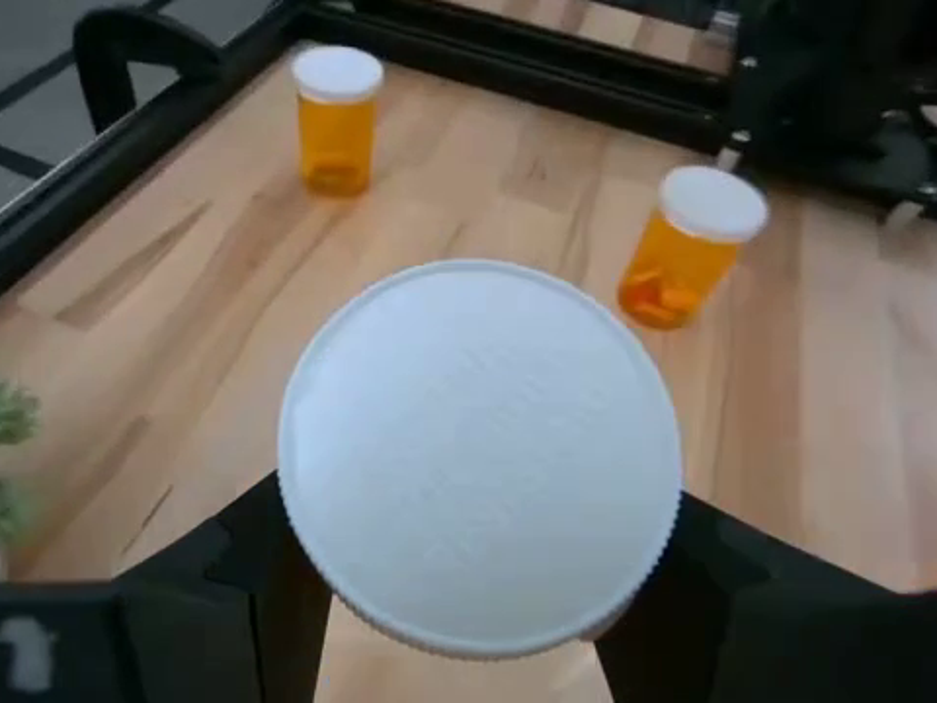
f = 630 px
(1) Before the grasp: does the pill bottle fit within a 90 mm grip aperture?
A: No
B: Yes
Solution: B: Yes
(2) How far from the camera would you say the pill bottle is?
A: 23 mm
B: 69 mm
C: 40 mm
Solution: B: 69 mm
